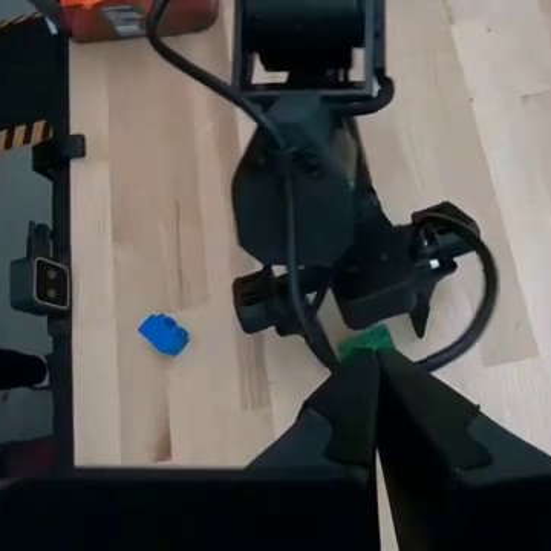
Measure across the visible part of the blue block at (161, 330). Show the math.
Physical span ≈ 4.0 cm
Edge pixels: (148, 317), (181, 350)
Span in the image = √((181 − 148)² + (350 − 317)²) = 47 px
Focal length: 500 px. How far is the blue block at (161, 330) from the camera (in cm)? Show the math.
Depth = focal length × physical span ÷ span in the image = 500 × 4.0 ÷ 47 = 42.6 cm
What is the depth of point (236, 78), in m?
0.264
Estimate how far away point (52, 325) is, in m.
0.478
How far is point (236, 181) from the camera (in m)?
0.237
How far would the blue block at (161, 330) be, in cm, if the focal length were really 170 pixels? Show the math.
Depth = focal length × physical span ÷ span in the image = 170 × 4.0 ÷ 47 = 14.5 cm
